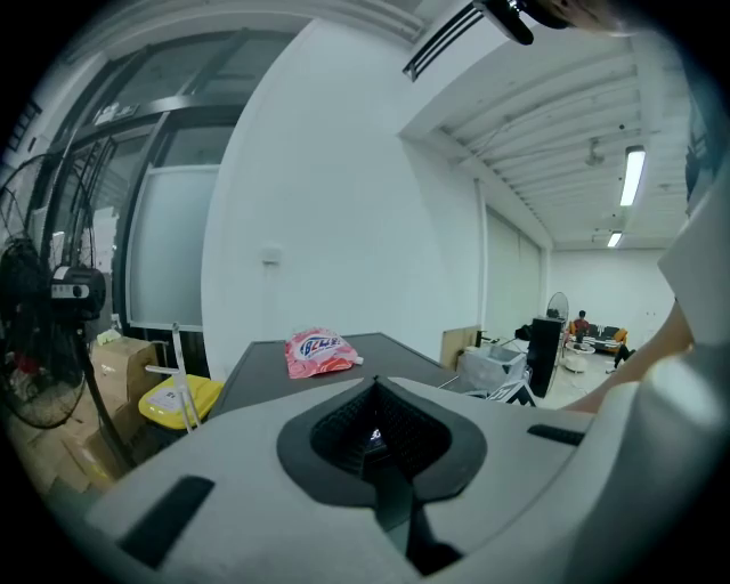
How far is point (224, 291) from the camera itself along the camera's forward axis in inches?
29.39

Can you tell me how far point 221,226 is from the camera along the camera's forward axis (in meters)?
0.713

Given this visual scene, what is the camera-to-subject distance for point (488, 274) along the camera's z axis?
1997 mm

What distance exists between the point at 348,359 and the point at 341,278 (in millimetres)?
613

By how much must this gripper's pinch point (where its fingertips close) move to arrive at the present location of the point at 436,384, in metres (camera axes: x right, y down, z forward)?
(0.158, 0.181, 0.279)

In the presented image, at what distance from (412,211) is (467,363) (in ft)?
4.545

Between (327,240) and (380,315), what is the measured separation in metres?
0.589

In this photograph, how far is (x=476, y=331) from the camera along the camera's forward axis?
1.589 metres

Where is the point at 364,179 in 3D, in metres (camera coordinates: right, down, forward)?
(-0.039, -0.757, 1.042)

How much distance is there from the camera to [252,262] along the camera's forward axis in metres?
0.807

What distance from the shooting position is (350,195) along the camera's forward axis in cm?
101.2

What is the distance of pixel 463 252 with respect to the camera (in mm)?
1519

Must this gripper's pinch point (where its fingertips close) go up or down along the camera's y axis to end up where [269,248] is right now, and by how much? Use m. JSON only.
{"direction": "up", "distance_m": 0.291}

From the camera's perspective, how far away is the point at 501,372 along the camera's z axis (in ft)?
3.613

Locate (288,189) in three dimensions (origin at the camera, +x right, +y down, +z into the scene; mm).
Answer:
(-470, -584, 848)

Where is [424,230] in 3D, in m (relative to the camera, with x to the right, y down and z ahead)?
(0.430, -0.482, 1.286)

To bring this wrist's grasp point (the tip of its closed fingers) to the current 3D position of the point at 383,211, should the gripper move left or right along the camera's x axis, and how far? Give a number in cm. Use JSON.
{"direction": "right", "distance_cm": 8.5}

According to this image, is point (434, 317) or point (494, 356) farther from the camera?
point (494, 356)

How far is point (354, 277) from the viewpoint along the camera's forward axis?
3.471 ft

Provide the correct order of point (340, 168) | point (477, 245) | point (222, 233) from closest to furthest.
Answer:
1. point (222, 233)
2. point (340, 168)
3. point (477, 245)

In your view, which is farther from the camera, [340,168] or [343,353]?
[340,168]

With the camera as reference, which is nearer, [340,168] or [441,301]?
[340,168]

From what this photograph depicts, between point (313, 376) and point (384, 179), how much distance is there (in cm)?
126.7

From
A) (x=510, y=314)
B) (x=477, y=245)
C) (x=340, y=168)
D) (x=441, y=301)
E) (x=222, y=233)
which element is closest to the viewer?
(x=222, y=233)

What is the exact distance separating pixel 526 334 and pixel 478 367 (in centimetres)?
286.4

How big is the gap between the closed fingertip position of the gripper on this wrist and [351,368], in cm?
40.3

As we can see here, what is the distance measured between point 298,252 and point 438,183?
1.339 meters
